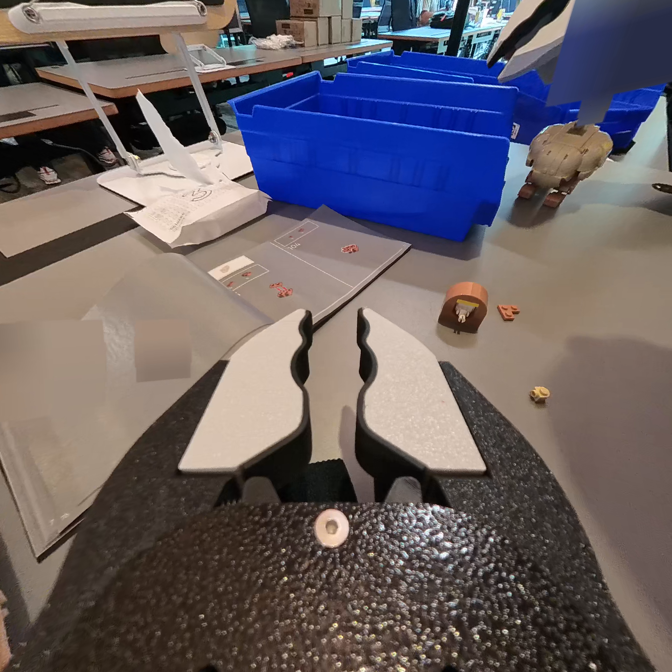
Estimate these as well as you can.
Give the 3D distance separating point (147, 25) and point (256, 538).
about 55.4 centimeters
distance point (84, 65) and point (361, 192)
about 227.0 centimeters
How far is point (58, 532) from point (366, 364)?
about 17.7 centimeters
Looking at this photo, what's the depth of point (361, 192)?
about 31.4 centimeters
Work out how far point (84, 65) is from the camera's viewpoint.
about 153.4 centimeters
camera to point (366, 364) longer than camera to point (256, 538)? (Y/N)
Y
What's the distance to point (58, 532) from the camera position?
about 14.0 centimeters
How far off is point (141, 155) from whoever took this picture?
about 232.5 centimeters
